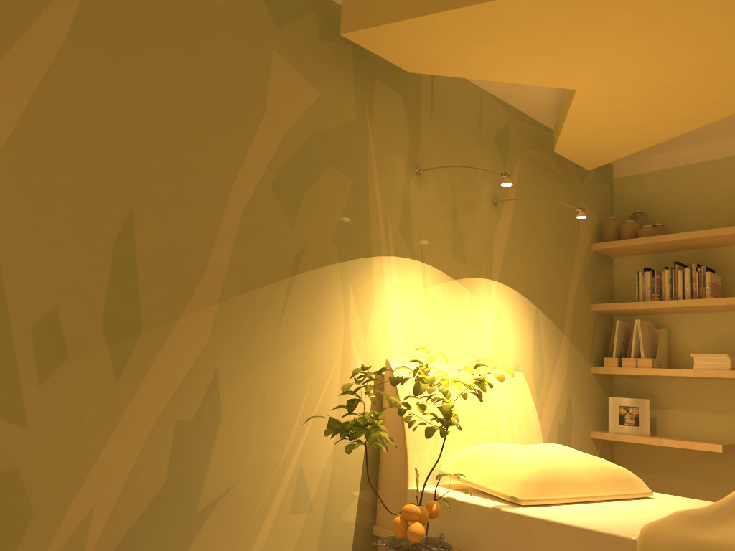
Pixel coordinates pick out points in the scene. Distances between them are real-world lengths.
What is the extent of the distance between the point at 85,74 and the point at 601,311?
333 cm

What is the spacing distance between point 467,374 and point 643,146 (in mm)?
1628

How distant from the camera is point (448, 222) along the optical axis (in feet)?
10.4

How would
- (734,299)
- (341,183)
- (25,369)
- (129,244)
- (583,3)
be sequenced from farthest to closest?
(734,299) > (341,183) > (583,3) > (129,244) > (25,369)

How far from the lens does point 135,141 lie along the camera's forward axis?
82.3 inches

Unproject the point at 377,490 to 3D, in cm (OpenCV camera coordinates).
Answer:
(4, 91, 270)

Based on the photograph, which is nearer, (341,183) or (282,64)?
(282,64)

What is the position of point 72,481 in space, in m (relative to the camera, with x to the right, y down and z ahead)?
(-0.87, 0.61, 1.87)

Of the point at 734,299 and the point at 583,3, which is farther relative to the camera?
the point at 734,299

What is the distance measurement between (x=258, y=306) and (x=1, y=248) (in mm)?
872

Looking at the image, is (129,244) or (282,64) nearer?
(129,244)

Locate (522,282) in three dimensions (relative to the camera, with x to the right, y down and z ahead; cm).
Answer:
(87, 4, 358)

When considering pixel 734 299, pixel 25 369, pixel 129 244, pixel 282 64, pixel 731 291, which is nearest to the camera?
pixel 25 369

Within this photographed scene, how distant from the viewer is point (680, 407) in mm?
3895

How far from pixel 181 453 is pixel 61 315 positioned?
23.6 inches

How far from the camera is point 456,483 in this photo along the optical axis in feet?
8.98

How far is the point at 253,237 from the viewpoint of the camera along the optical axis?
2.37m

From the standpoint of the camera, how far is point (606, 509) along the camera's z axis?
7.57ft

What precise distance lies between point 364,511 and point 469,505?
0.53 meters

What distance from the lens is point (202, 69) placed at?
228 centimetres

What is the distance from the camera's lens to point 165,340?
211 cm

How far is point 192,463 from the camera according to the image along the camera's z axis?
214 cm

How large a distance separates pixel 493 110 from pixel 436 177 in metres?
0.68
